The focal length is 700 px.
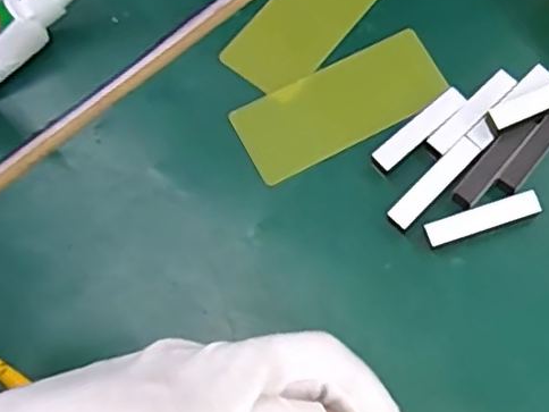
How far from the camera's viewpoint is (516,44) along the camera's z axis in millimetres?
336

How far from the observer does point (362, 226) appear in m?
0.306

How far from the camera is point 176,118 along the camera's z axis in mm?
338

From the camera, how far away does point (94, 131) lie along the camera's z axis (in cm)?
34.3

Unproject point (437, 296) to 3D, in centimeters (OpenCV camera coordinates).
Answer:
(7.1, 4.0, 29.5)

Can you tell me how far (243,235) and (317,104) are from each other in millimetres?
71

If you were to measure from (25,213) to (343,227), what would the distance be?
0.454ft

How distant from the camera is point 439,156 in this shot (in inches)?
12.08

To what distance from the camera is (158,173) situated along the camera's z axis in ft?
1.081

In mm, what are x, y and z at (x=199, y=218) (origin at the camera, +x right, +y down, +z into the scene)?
(-32, 6, 321)

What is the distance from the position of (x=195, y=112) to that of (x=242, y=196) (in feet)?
0.153

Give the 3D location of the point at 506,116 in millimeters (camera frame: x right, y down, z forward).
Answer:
(102, -39, 296)

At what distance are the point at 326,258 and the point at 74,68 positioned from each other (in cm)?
16.3

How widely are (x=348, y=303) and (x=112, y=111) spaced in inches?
5.64

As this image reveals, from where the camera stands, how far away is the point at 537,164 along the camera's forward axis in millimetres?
300

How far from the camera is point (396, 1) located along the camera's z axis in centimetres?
34.7

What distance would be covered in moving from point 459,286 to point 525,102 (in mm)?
86

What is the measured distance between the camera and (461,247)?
298 mm
